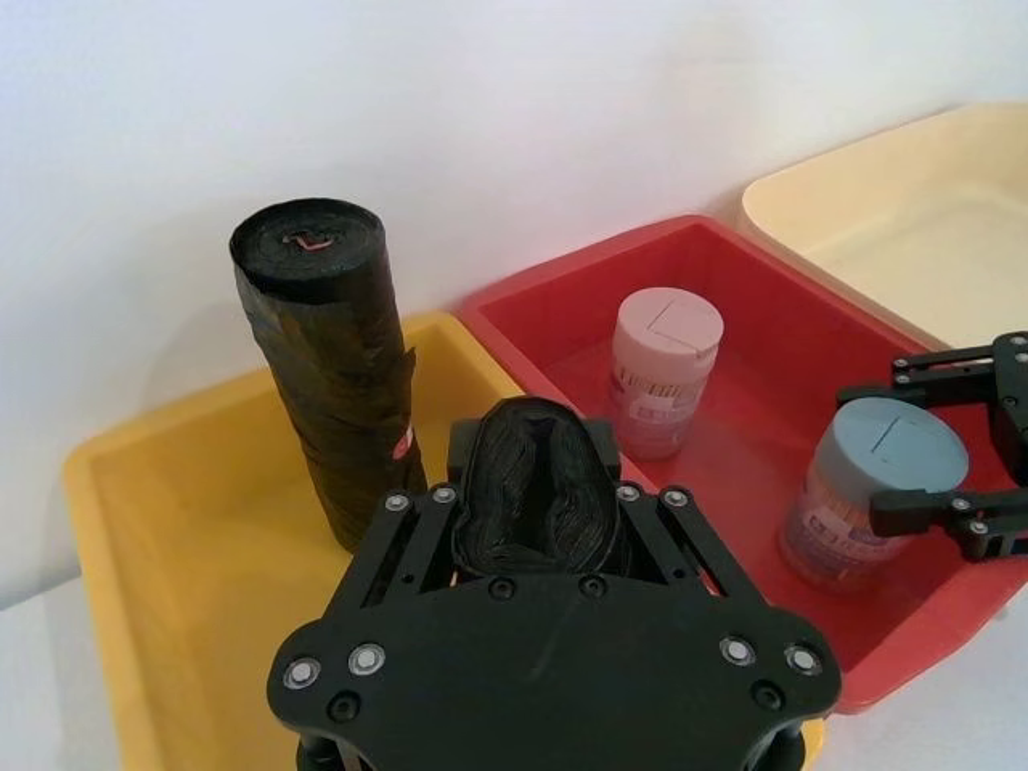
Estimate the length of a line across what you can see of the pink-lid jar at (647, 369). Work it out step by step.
True span: about 4.6 cm
Edges: (613, 360), (704, 386)
Span in the image = sqrt((704 - 613)^2 + (386 - 360)^2) = 95 px
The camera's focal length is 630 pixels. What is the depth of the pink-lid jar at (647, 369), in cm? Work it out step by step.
Depth = focal length * true span / span in the image = 630 * 4.6 / 95 = 30.5 cm
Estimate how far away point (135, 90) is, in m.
0.19
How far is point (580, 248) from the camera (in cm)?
36.7
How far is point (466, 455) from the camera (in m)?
0.16
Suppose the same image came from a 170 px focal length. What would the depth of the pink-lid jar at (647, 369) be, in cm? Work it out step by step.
Depth = focal length * true span / span in the image = 170 * 4.6 / 95 = 8.2 cm
